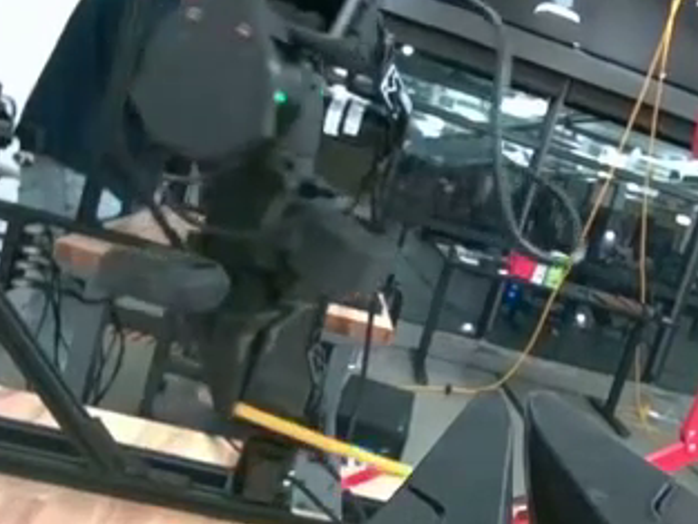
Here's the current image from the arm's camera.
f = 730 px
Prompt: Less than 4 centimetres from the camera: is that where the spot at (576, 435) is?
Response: No.

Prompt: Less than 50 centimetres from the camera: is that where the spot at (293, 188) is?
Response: Yes.

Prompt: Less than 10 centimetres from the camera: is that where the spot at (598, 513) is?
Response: Yes.

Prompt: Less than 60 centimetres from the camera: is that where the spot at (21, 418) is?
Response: No.

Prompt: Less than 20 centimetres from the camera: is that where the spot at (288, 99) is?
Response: No.

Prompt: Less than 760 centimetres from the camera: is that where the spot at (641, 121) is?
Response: Yes.

